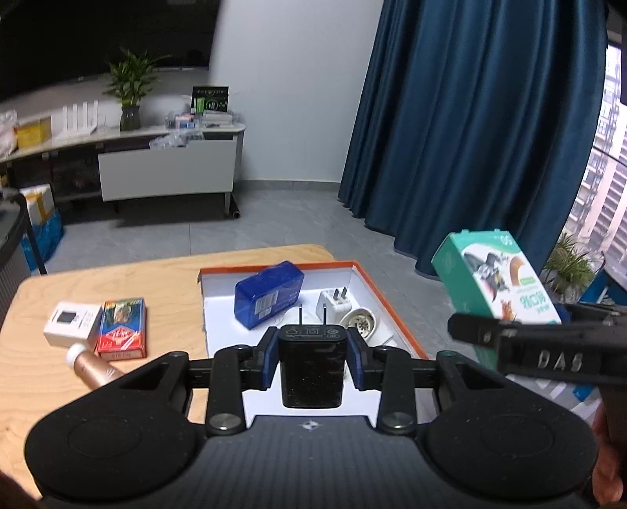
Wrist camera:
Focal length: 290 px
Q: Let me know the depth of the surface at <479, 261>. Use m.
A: around 0.17 metres
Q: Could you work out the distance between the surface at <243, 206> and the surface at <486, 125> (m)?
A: around 1.26 metres
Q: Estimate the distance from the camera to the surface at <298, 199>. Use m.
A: around 1.75 metres
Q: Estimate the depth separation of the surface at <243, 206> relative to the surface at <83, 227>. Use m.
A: around 0.44 metres
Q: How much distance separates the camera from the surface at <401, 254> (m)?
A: around 1.40 metres
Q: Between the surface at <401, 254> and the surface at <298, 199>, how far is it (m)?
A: around 0.72 metres
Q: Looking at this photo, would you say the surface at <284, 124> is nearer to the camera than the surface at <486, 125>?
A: nope
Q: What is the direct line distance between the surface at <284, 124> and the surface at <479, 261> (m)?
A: around 1.65 metres
